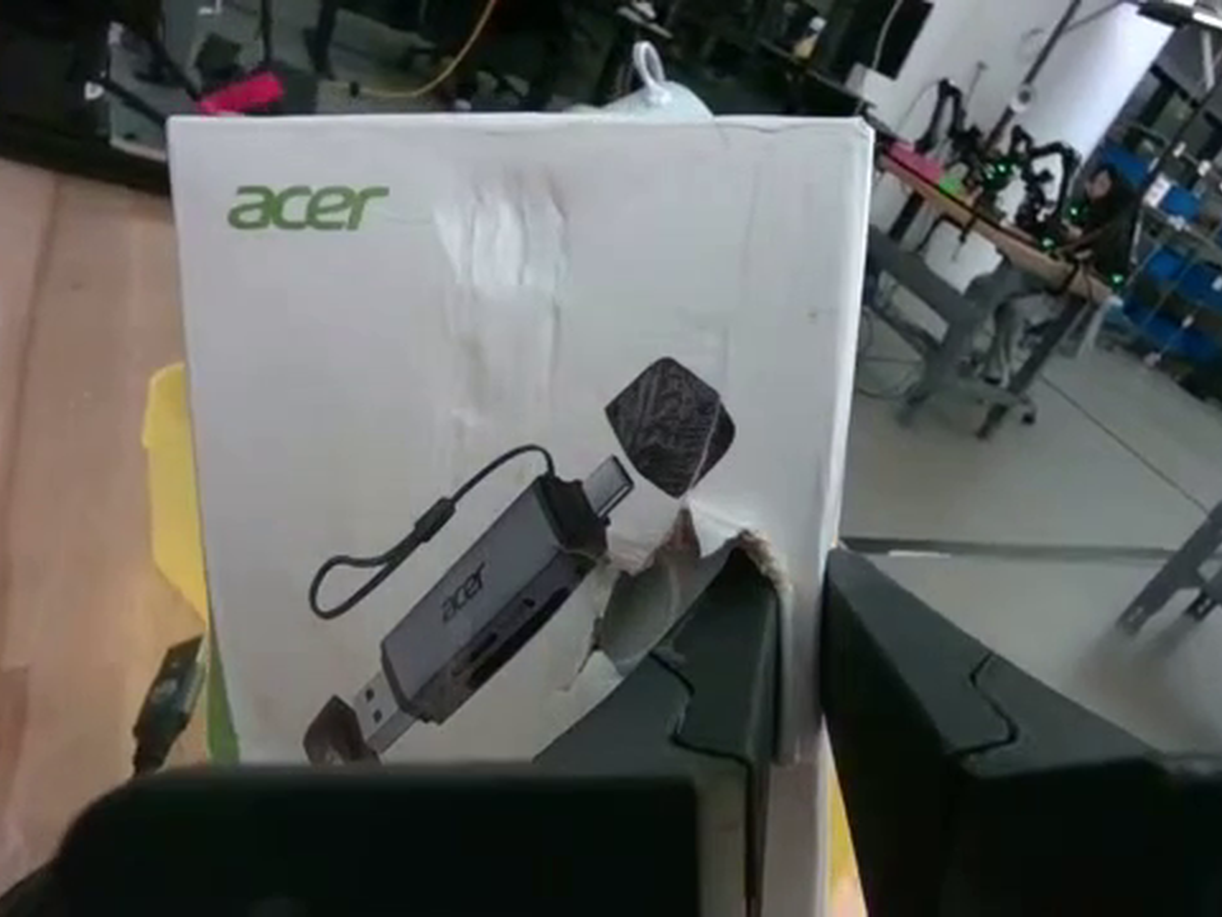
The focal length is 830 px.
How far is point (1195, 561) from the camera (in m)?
2.712
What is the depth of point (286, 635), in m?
0.103
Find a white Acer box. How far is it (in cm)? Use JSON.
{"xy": [558, 284], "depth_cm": 9.5}
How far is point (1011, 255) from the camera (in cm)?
313.4
